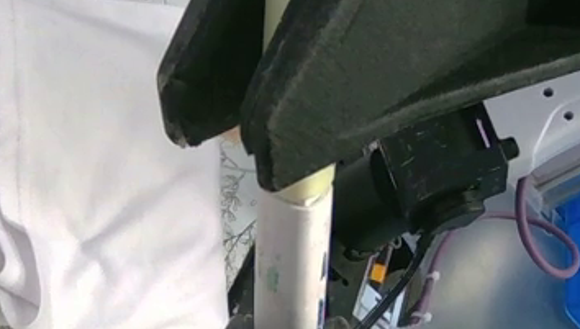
> From the camera's point of view, is the spot at (35, 84) more than 20 centimeters away? (yes/no)
yes
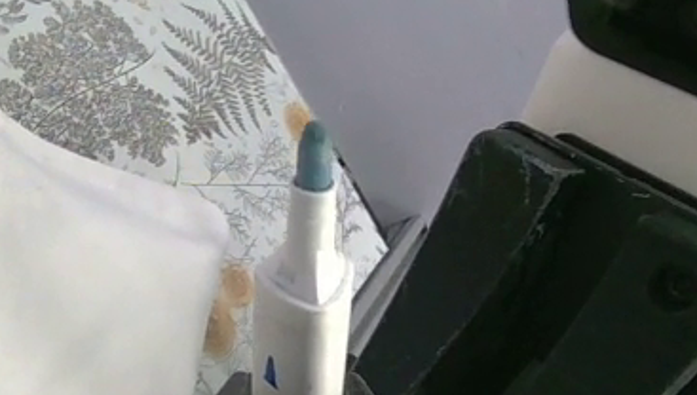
> From the camera's point of view, is the spot at (403, 367) more than 20 centimeters away? (yes/no)
no
